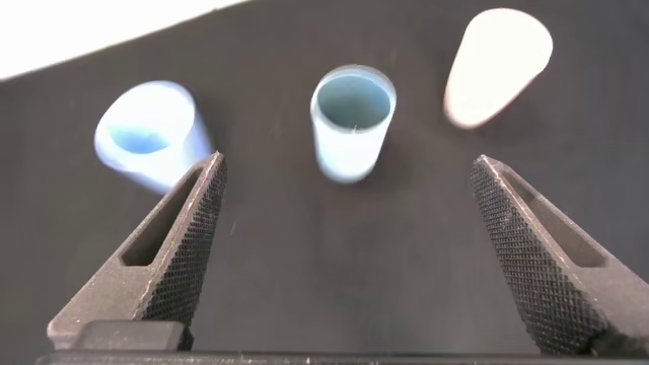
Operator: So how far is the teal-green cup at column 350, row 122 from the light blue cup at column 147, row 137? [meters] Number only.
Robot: 0.204
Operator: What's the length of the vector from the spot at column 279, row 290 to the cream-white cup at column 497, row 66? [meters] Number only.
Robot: 0.290
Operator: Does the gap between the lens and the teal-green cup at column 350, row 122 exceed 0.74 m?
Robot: No.
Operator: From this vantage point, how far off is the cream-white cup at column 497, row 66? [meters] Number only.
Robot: 0.295
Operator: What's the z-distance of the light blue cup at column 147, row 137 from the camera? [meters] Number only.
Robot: 0.318
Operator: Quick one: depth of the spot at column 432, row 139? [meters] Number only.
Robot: 0.374
